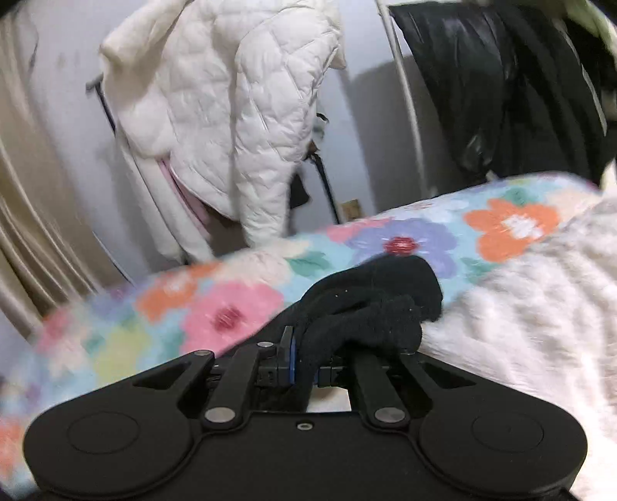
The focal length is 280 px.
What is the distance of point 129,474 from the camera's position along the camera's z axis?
0.033 meters

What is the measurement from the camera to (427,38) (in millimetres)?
494

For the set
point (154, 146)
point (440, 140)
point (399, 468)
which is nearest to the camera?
point (399, 468)

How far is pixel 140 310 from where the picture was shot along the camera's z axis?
0.432 meters

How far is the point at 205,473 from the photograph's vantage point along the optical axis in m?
0.039

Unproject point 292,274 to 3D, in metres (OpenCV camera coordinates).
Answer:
(-0.013, 0.010, 0.376)

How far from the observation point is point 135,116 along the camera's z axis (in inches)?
19.64

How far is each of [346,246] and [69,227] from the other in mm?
1143

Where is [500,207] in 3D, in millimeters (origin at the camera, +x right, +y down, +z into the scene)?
(302, -91, 355)

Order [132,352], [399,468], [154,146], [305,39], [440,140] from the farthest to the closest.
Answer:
[440,140], [154,146], [305,39], [132,352], [399,468]

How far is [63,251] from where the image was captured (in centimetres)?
79.4

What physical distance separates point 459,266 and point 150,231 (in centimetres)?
73.9

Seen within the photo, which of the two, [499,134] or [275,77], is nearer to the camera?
[275,77]

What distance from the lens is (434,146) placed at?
76.5 centimetres

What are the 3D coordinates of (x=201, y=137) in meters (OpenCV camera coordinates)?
(-0.236, -0.301, 0.590)

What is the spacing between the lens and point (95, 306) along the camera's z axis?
50.9 cm

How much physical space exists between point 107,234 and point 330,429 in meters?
1.438

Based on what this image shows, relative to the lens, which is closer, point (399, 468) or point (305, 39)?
point (399, 468)

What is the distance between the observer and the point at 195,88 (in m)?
0.526

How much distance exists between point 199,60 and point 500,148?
0.788m

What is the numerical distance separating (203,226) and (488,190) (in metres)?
0.659

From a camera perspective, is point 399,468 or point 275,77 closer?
point 399,468
